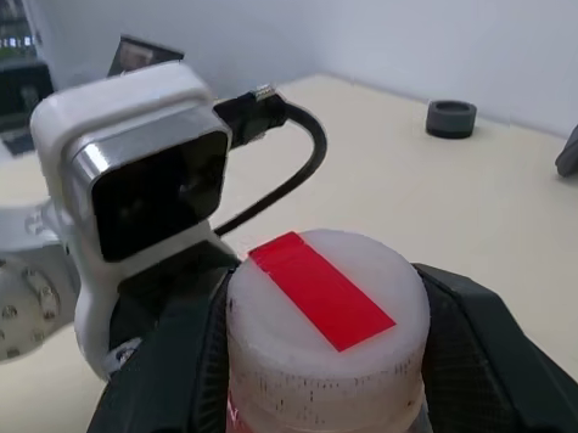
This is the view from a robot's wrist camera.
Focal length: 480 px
- Compute the depth of point [79, 239] in camera coordinates.
- about 144 millimeters
- What's the z-distance of point [576, 397] from the camera?
- about 64 millimeters
- Where in the image can you see the whitish cap?
- [325, 307]
